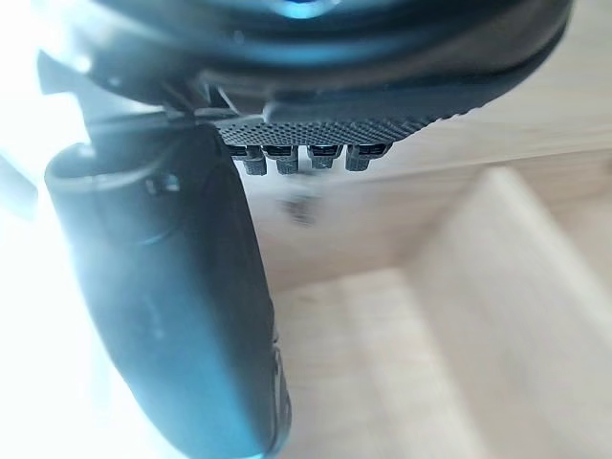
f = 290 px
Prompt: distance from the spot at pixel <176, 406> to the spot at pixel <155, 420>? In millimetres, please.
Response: 7 mm

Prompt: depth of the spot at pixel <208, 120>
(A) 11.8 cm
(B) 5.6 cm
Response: (B) 5.6 cm

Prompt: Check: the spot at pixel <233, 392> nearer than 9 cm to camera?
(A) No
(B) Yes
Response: (B) Yes

